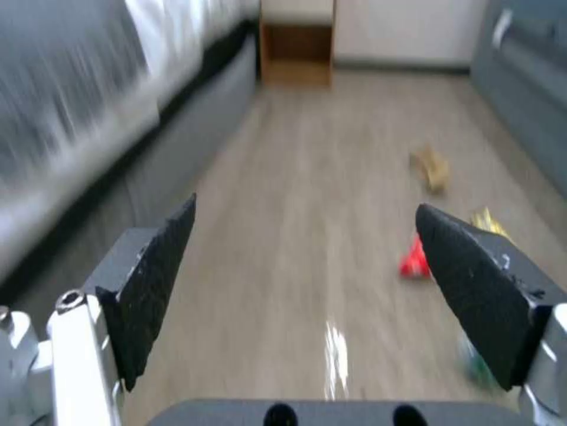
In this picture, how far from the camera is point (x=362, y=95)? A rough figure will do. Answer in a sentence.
The range from the camera to point (x=362, y=95) is 155 centimeters.
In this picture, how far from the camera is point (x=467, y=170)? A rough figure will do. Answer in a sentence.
The range from the camera to point (x=467, y=170) is 106 centimeters.
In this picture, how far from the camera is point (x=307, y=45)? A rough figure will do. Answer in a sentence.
The range from the camera to point (x=307, y=45) is 176 centimeters.
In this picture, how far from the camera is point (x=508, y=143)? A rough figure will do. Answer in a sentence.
The range from the camera to point (x=508, y=143) is 120 centimeters.
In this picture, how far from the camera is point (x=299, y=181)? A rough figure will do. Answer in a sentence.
The range from the camera to point (x=299, y=181) is 102 centimeters.
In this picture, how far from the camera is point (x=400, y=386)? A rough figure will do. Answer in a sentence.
The range from the camera to point (x=400, y=386) is 56 centimeters.
